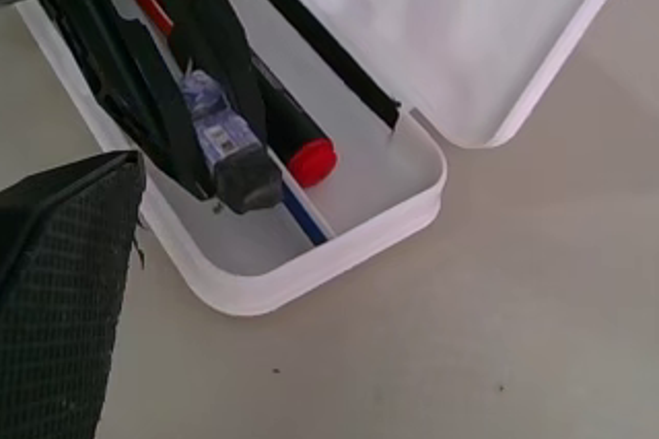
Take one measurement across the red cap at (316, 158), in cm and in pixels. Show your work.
Real span ≈ 1.7 cm
Opposite edges: (295, 180), (333, 142)
Span in pixels = √((333 - 295)² + (180 - 142)²) = 54 px
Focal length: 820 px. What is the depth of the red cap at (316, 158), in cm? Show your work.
Distance from the camera = focal length · real span / span in pixels = 820 · 1.7 / 54 = 25.8 cm
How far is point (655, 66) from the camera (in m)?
0.325
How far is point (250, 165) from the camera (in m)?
0.216
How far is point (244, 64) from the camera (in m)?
0.227
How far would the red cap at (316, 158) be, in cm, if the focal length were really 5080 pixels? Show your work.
Distance from the camera = focal length · real span / span in pixels = 5080 · 1.7 / 54 = 159.9 cm
